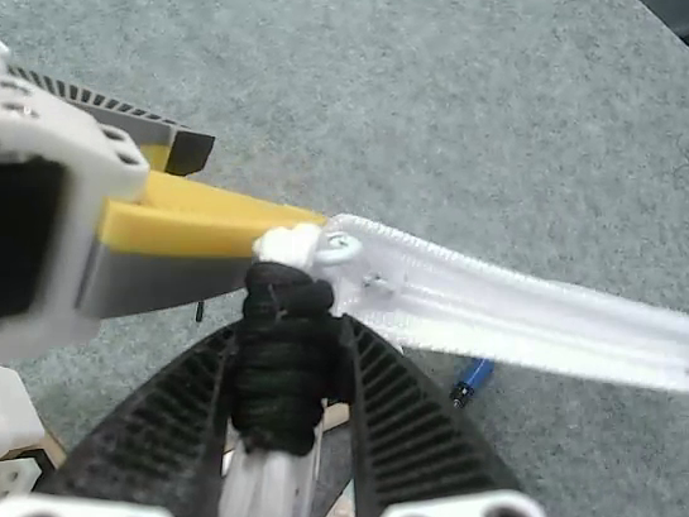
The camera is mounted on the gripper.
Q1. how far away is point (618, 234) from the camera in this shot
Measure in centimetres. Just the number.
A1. 37.6

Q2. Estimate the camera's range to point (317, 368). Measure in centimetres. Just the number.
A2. 12.0

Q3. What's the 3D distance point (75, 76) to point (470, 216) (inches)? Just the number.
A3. 10.6

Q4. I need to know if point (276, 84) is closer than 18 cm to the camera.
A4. Nope

